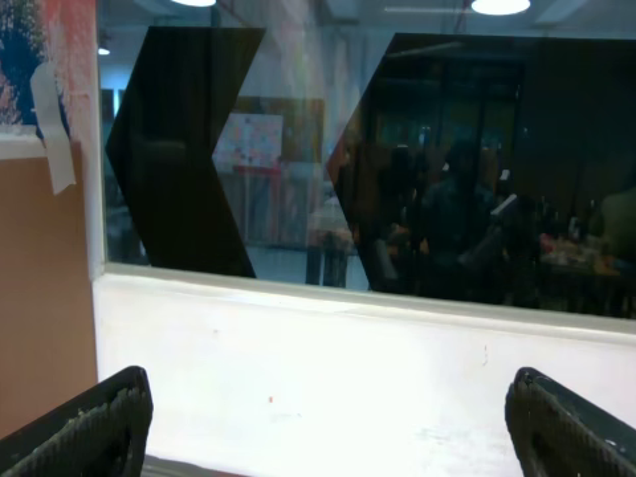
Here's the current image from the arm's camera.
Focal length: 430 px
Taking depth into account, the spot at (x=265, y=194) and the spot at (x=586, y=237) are 51.0 cm apart.
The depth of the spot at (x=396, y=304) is 71.2 cm.
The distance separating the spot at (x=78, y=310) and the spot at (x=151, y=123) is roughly 35.4 cm.
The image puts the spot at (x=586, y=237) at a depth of 64.0 cm.
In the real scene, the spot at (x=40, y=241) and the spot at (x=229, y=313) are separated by 31.5 cm, point to point.
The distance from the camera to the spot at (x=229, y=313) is 75.9 cm.
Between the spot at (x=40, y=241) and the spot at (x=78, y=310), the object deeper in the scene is the spot at (x=78, y=310).
